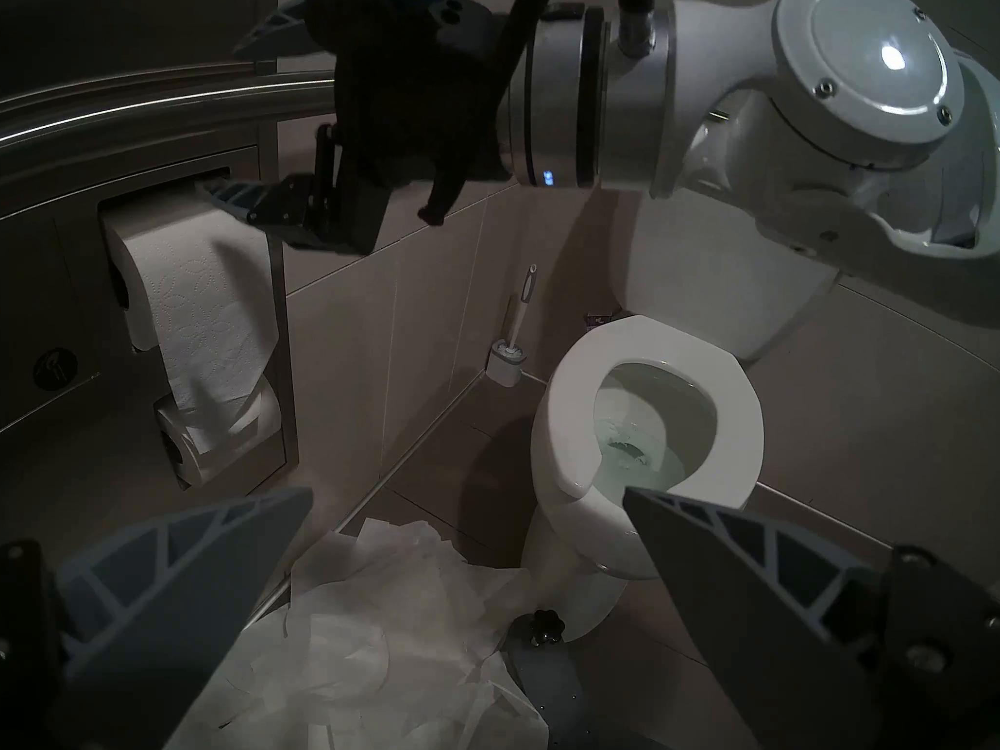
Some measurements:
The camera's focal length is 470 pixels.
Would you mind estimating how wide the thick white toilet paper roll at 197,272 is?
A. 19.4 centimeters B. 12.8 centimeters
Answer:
B
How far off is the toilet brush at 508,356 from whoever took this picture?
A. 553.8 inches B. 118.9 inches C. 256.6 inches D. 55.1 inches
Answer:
D
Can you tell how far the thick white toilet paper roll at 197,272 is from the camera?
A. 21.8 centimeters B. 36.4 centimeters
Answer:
B
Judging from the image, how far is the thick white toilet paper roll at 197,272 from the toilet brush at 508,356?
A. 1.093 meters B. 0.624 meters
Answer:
A
